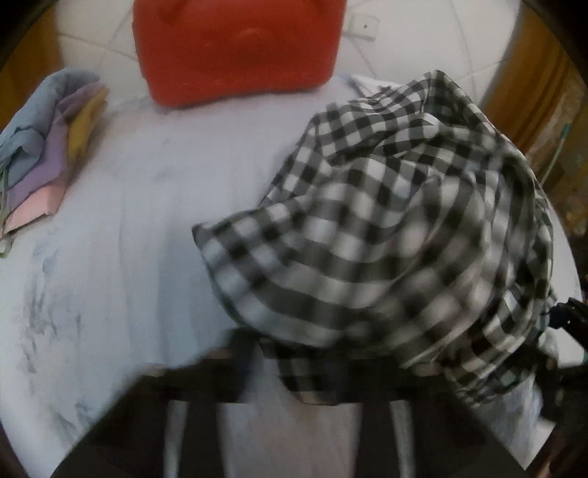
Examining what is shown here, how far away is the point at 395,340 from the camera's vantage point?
6.7cm

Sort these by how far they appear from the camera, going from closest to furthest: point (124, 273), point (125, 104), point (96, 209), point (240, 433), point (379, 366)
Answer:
point (379, 366) → point (240, 433) → point (124, 273) → point (96, 209) → point (125, 104)

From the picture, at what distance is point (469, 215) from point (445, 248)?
0.017 m

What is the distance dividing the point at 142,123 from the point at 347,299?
1.192 feet

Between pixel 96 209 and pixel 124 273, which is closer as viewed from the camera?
pixel 124 273

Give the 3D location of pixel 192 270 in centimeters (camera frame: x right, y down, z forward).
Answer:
(-7.4, 1.7, 15.9)

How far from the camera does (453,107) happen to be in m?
0.114

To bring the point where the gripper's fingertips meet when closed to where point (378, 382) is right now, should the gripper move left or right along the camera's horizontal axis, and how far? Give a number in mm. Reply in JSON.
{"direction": "right", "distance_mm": 29}

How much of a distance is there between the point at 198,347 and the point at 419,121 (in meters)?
0.210

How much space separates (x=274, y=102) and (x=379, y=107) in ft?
0.657

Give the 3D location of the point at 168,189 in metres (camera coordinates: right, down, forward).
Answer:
(-0.119, -0.057, 0.193)

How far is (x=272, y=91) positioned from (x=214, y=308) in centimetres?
32.7

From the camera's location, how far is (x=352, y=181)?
9.1 cm

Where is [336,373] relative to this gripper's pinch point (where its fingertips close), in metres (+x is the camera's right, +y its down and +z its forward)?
(0.016, 0.008, -0.063)

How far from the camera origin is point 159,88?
0.684ft

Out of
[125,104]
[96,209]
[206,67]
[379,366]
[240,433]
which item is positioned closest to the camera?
[379,366]

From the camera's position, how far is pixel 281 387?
12.6cm

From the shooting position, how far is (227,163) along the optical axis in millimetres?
214

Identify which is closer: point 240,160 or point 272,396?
point 272,396

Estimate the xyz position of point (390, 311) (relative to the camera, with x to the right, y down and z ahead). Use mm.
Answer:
(34, 22, 70)

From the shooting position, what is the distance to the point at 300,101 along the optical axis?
0.292 metres

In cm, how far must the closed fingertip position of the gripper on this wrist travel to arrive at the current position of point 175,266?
9.5

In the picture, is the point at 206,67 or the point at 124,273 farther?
the point at 206,67

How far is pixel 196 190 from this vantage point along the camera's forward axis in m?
0.195

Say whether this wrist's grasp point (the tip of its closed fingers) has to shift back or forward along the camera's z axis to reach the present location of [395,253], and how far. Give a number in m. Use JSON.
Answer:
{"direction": "back", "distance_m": 0.058}

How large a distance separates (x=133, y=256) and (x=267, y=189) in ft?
0.436

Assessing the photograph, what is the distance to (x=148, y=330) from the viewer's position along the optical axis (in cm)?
13.3
